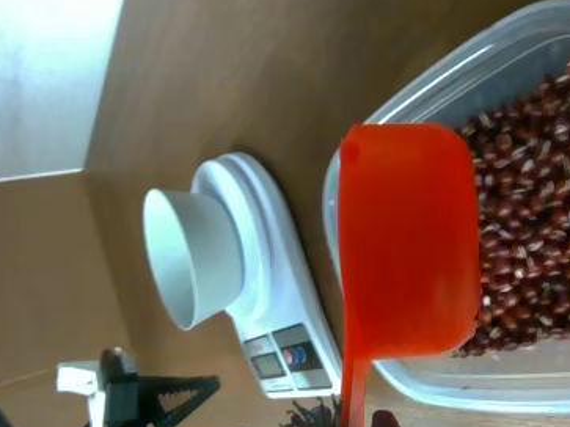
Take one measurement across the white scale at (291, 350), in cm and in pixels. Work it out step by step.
True size ≈ 21.5 cm
Edges: (220, 156), (305, 395)
Size in the image = sqrt((305 - 220)^2 + (395 - 156)^2) = 254 px
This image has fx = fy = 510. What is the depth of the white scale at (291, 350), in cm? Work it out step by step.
Depth = focal length * true size / size in the image = 510 * 21.5 / 254 = 43.2 cm
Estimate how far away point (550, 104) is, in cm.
17.1
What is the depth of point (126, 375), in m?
0.401
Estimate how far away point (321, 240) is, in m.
0.391
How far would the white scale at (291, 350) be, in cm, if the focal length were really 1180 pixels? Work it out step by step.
Depth = focal length * true size / size in the image = 1180 * 21.5 / 254 = 99.9 cm
